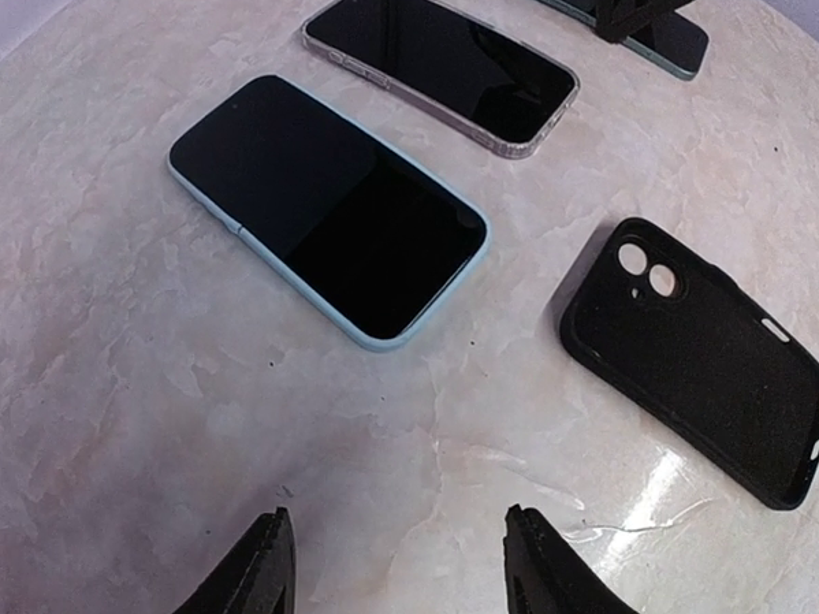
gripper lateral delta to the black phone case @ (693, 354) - Right by 131 millimetres
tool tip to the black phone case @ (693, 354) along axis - 89 millimetres
